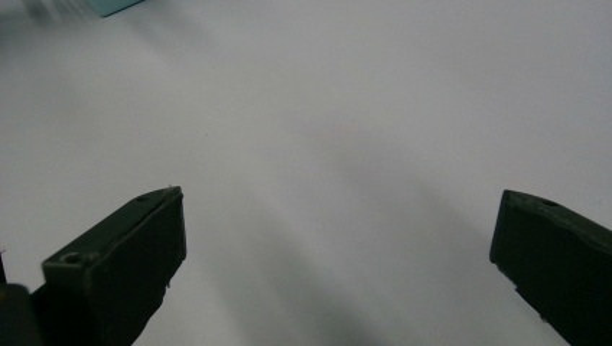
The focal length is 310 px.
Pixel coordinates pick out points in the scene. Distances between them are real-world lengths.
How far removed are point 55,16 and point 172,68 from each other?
0.20m

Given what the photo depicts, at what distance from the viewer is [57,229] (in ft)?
0.60

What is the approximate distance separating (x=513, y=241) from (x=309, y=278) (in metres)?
0.09

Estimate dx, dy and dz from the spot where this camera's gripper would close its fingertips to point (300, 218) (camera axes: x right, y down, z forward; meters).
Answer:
(-0.011, 0.018, 0.057)

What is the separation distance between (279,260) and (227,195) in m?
0.05

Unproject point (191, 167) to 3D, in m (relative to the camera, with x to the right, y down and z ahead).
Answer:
(-0.072, -0.003, 0.197)

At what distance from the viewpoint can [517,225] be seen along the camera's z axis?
0.08m

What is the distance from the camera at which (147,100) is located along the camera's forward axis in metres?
0.24

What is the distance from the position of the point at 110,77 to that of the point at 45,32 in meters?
0.13

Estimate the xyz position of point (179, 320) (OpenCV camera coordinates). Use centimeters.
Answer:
(-5.9, 6.9, 14.6)

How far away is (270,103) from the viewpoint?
0.730 ft

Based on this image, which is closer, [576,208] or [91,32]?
[576,208]

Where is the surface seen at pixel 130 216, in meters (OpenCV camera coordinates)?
(-0.038, 0.010, 0.069)

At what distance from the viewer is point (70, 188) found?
0.653 feet

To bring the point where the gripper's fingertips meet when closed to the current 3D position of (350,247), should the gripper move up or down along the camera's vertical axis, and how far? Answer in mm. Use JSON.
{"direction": "down", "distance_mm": 31}

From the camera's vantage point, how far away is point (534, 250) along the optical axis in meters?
0.07

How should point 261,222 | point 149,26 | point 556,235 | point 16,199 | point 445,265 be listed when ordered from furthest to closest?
point 149,26
point 16,199
point 261,222
point 445,265
point 556,235

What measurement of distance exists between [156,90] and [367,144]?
170 mm

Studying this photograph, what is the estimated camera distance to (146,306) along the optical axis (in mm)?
67

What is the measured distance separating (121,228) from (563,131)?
0.23m

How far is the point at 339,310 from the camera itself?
5.58 inches

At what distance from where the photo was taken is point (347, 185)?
178 millimetres

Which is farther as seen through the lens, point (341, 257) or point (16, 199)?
point (16, 199)

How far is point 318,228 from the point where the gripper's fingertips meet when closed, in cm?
5.8

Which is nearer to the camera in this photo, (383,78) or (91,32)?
(383,78)

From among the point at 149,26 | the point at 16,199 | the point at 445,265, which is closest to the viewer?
the point at 445,265

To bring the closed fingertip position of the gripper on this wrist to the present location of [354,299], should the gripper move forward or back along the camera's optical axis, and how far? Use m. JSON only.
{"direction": "forward", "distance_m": 0.031}
